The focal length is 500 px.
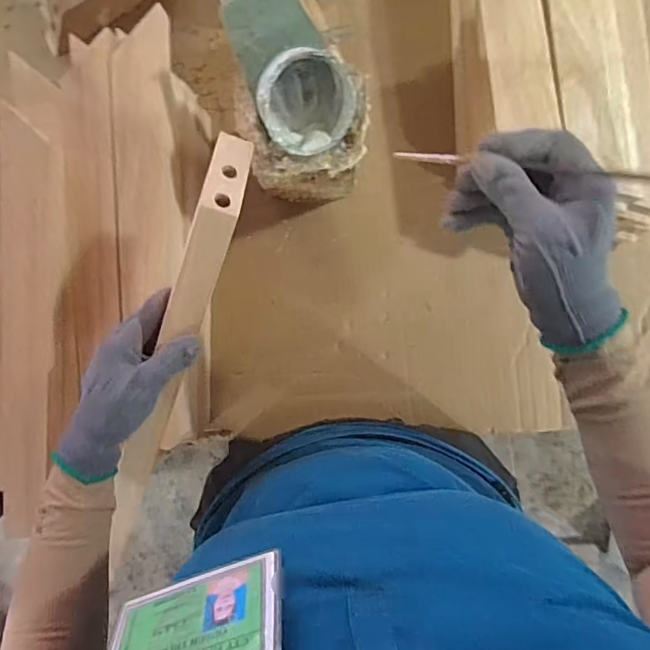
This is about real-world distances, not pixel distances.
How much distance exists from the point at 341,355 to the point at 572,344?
32.6 cm

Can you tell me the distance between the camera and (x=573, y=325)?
12.98 inches

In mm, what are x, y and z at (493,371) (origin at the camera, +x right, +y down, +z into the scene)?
(202, 58, 630)

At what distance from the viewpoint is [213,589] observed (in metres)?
0.259

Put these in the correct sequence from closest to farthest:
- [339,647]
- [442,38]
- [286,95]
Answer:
[339,647], [286,95], [442,38]

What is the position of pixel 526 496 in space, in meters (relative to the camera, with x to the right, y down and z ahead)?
(0.518, 0.451, 1.352)

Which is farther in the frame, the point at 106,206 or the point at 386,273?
the point at 386,273

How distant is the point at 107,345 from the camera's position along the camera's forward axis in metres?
0.387

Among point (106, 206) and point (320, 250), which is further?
point (320, 250)

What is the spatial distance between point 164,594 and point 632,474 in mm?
306

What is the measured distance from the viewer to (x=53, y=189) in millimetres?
490

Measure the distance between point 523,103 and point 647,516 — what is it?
15.68 inches

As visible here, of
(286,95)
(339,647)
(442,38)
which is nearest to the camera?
(339,647)

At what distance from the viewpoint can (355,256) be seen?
63.1 cm

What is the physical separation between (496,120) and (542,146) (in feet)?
0.808

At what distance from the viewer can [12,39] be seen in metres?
0.660

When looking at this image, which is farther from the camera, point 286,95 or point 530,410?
point 530,410

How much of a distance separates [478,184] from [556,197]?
0.151ft

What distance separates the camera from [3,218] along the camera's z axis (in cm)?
48.0

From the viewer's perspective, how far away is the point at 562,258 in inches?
12.39

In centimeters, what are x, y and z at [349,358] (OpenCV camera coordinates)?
(2.8, 4.3, 63.3)

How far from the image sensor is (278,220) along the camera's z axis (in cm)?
63.2

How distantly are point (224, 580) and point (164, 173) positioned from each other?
407 mm
